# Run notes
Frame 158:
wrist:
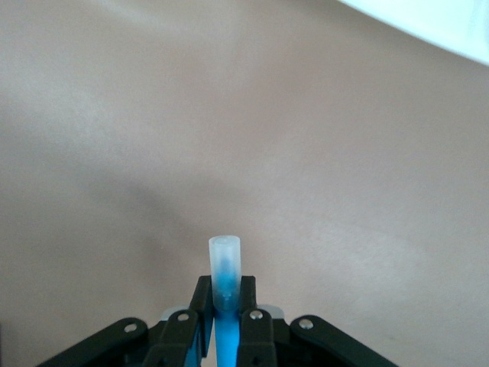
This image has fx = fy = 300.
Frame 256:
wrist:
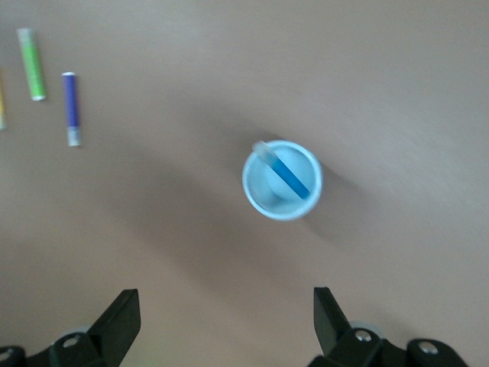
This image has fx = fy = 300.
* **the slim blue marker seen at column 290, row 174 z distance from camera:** 0.37 meters
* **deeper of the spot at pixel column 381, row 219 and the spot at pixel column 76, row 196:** The spot at pixel column 76, row 196
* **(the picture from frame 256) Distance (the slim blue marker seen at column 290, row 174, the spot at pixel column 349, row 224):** 0.12 meters
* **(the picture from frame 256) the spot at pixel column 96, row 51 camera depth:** 0.52 meters
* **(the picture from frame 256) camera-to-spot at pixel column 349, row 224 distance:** 0.41 meters
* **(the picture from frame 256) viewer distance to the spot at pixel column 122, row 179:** 0.53 meters
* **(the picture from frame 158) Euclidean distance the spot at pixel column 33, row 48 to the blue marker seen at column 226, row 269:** 0.36 meters
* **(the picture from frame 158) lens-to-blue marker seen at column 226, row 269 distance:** 0.14 meters
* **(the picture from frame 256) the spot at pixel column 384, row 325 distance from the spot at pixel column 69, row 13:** 0.73 meters
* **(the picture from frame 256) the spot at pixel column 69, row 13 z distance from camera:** 0.53 meters
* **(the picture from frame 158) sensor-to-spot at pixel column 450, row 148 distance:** 0.32 meters
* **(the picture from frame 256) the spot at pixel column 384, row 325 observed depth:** 0.41 meters
